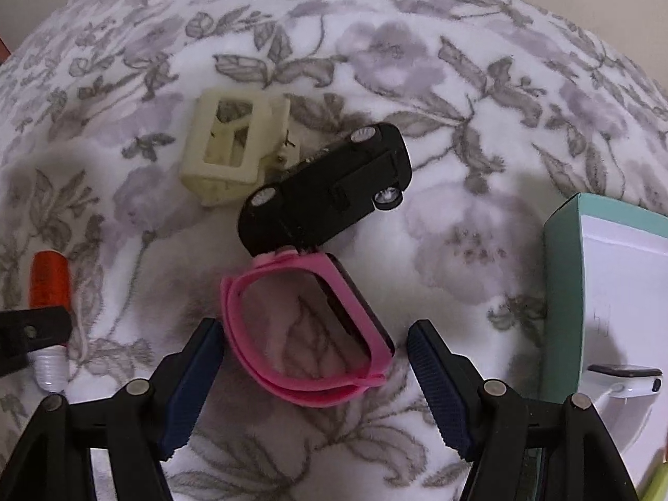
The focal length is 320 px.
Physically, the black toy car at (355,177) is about 7 centimetres in length.
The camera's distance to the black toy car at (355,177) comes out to 12 centimetres.
